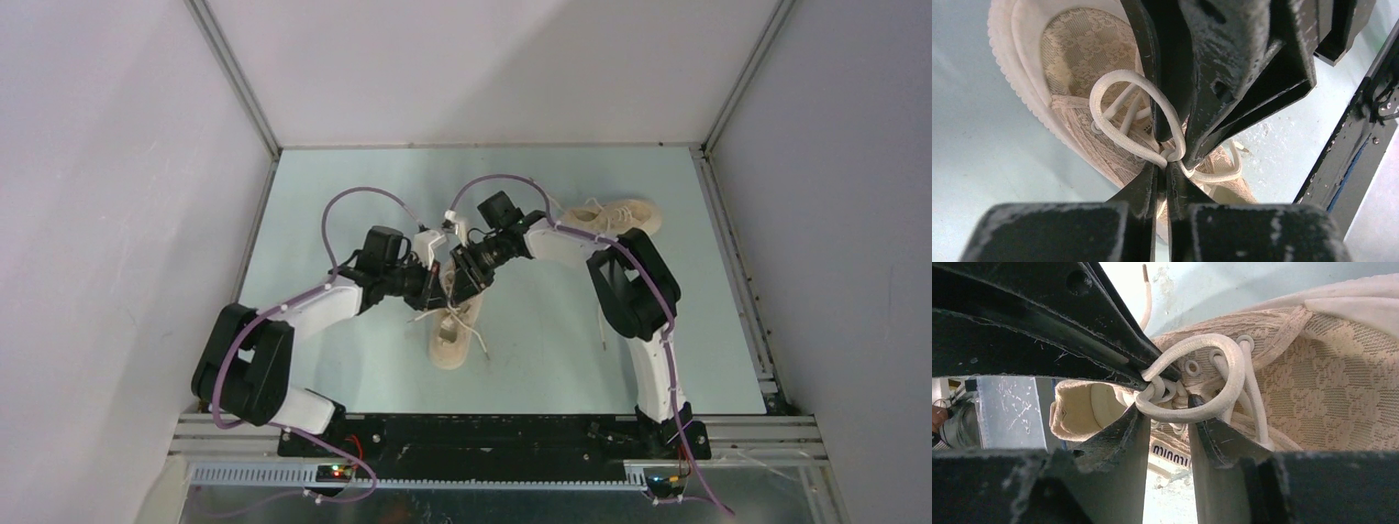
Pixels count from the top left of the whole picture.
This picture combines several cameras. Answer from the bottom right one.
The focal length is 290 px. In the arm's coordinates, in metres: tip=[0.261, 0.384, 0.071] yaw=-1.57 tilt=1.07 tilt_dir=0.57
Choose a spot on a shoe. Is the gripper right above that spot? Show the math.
Shoe: pixel (1350, 379)
Where the gripper would land: (1234, 387)
Error right in the picture: about 0.078 m
Error up in the picture: about 0.014 m
Picture right, in the arm's axes = (cos(yaw), sin(yaw)) = (cos(-1.57), sin(-1.57)) = (0.001, -1.000)
Picture up, in the arm's axes = (-sin(yaw), cos(yaw)) = (1.000, 0.001)
Move = error right * picture right + error up * picture up = 0.078 * (0.001, -1.000) + 0.014 * (1.000, 0.001) = (0.014, -0.078) m
Goal = tip + move = (0.261, 0.384) + (0.014, -0.078) = (0.275, 0.306) m
Distance to move = sqrt(0.014^2 + (-0.078)^2) = 0.079 m
Lined up (within 0.02 m)? 0.079 >= 0.02, so no
